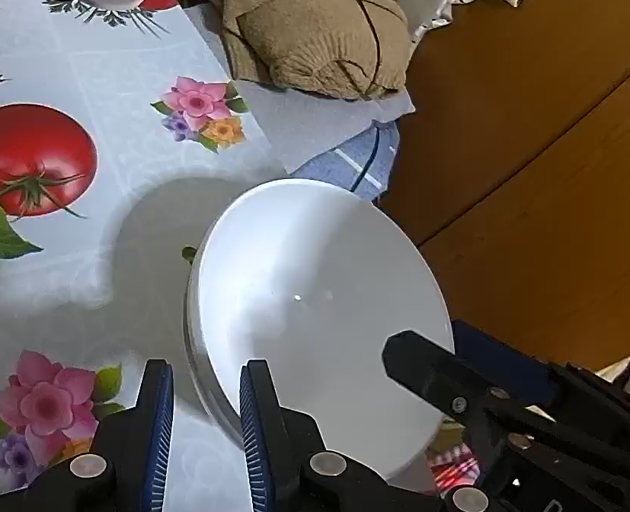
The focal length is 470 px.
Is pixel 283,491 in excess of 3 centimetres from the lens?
Yes.
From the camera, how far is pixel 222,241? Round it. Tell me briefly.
Looks like 16 centimetres.
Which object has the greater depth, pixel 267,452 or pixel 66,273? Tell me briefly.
The farther one is pixel 66,273.
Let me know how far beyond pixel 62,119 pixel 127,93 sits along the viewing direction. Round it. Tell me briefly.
3 centimetres, approximately.
